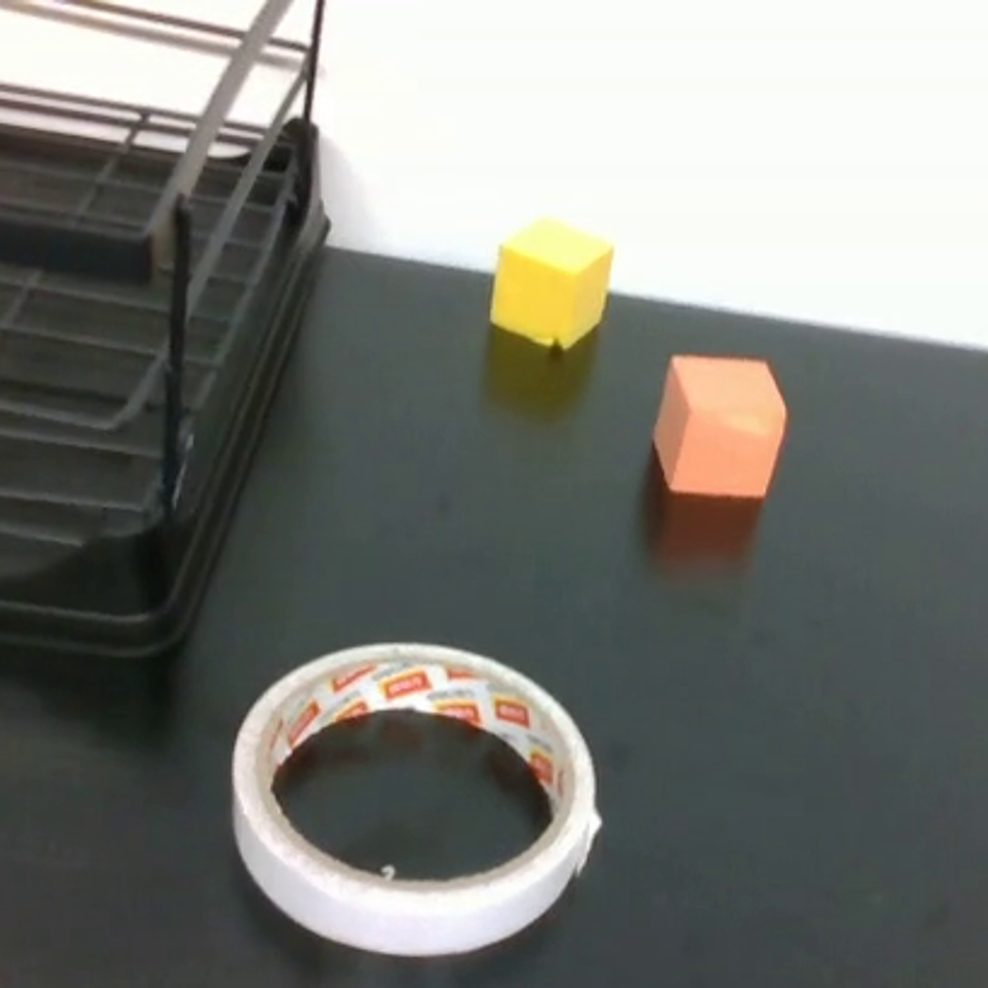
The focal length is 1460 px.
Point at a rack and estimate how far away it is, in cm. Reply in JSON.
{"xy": [49, 312], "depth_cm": 52.4}
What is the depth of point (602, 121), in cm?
61.8
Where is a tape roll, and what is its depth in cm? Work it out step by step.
Location: (370, 911)
Edges: (234, 806), (593, 791)
Span in the image = √((593 - 234)² + (806 - 791)²) = 359 px
Physical span ≈ 9.2 cm
Depth = focal length · physical span / span in the image = 1460 · 9.2 / 359 = 37.4 cm
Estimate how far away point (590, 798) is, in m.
0.385
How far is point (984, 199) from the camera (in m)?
0.643
